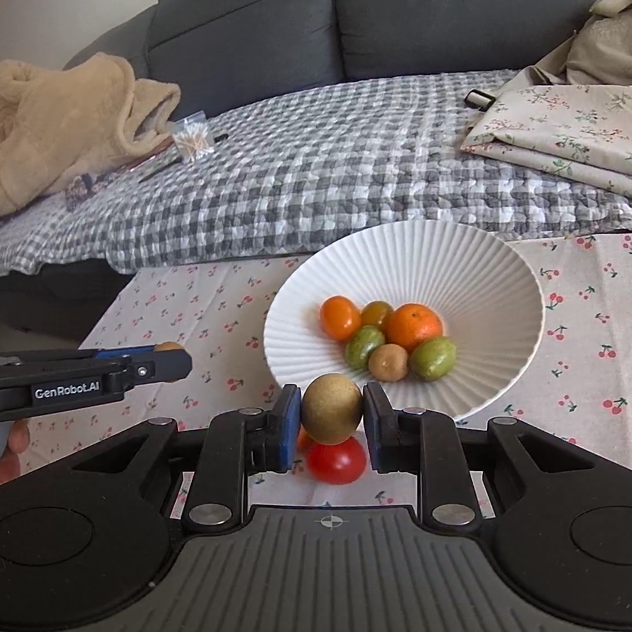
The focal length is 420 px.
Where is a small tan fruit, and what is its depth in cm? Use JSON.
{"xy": [389, 361], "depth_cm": 28.3}
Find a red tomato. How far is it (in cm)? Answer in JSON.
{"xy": [342, 462], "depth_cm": 24.7}
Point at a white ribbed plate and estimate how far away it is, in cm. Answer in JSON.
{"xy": [457, 268], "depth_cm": 34.7}
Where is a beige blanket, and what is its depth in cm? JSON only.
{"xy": [43, 128], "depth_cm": 93.0}
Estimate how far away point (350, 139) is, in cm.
52.7
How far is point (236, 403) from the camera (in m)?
0.343
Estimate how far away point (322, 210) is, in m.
0.457
